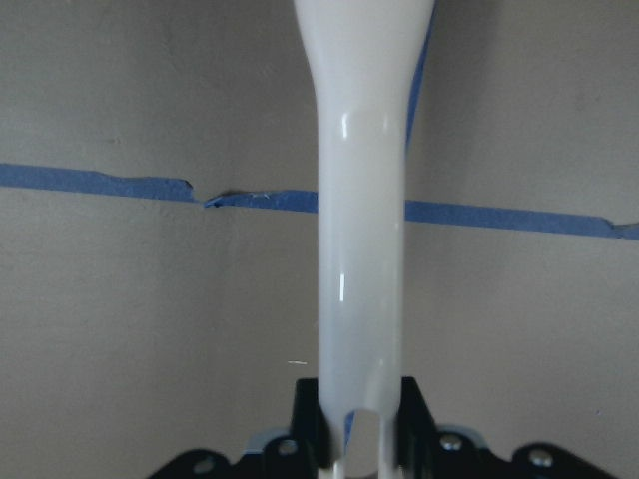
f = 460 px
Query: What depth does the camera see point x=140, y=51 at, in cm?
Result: 17.2 cm.
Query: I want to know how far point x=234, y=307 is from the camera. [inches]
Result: 8.8 in.
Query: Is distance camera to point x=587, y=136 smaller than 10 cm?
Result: No.
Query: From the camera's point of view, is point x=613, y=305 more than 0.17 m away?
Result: Yes.
